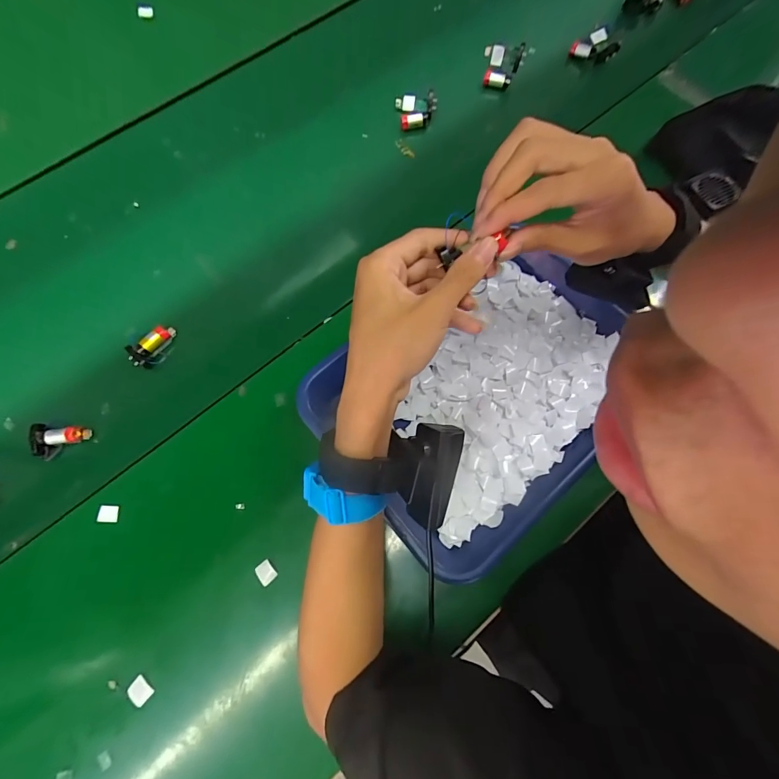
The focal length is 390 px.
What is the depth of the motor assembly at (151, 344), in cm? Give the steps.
Edges: (130, 361), (176, 330)
Real span ~ 6.2 cm
Span in the image = sqrt((176 - 130)**2 + (361 - 330)**2) = 55 px
Depth = focal length * real span / span in the image = 390 * 6.2 / 55 = 44.0 cm
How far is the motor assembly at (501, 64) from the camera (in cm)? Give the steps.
Edges: (503, 44), (503, 91)
Real span ~ 6.6 cm
Span in the image = 91 - 44 = 47 px
Depth = focal length * real span / span in the image = 390 * 6.6 / 47 = 54.8 cm
